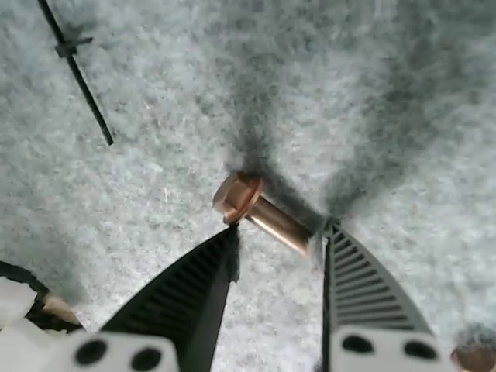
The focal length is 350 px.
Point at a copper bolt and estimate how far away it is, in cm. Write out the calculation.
Position in the image: (260, 213)
Edge pixels: (218, 190), (300, 223)
Span in the image = √((300 - 218)² + (223 - 190)²) = 88 px
Real span ≈ 3.2 cm
Distance from the camera = focal length × real span / span in the image = 350 × 3.2 / 88 = 12.7 cm
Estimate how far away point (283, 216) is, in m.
0.123
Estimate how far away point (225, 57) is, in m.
0.100
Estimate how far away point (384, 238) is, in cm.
12.1
